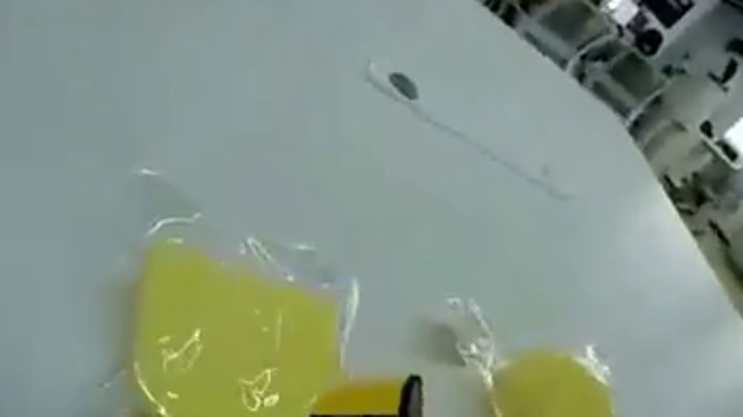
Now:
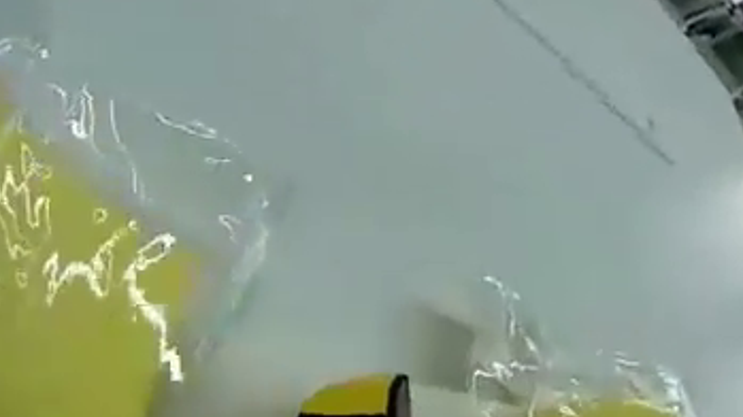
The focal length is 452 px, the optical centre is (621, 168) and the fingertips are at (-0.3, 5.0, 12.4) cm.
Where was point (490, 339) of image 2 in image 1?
[466, 333]
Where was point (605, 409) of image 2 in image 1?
[543, 357]
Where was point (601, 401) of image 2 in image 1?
[540, 353]
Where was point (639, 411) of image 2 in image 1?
[568, 359]
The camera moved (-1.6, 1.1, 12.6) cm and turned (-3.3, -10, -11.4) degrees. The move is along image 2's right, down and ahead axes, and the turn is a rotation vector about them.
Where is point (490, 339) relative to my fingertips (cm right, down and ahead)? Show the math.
Match in image 1: (466, 333)
Lens distortion: too large to triangulate
Estimated depth ~ 15.7 cm
Right of the camera ~ -4.9 cm
Down from the camera ~ 6.5 cm
Offset = (right, down, depth) - fingertips = (-4.9, 6.5, 15.7) - (-0.3, 5.0, 12.4) = (-4.6, 1.5, 3.3) cm
Between the fingers? no
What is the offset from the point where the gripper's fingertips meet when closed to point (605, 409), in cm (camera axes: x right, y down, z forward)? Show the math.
Match in image 1: (543, 357)
Lens distortion: noticeable, but triangulation still works here
Corrected for the turn = (543, 357) rotated by (3.3, 10, 11.4) degrees = (591, 313)
Disparity in y = 313 - 409 = -96 px
Pixels from centre = 313 - 168 = 145 px
Depth = (focal length * move down - pixels from centre * move ahead) / disparity = (452 * 1.1 - 145 * 12.6) / (-96) = (497.2 - 1827) / (-96) = -1329.8 / (-96) = 13.9 cm
Right of the camera ~ -0.5 cm
Down from the camera ~ 8.3 cm
Offset = (right, down, depth) - fingertips = (-0.5, 8.3, 13.9) - (-0.3, 5.0, 12.4) = (-0.2, 3.3, 1.5) cm
Between the fingers? no
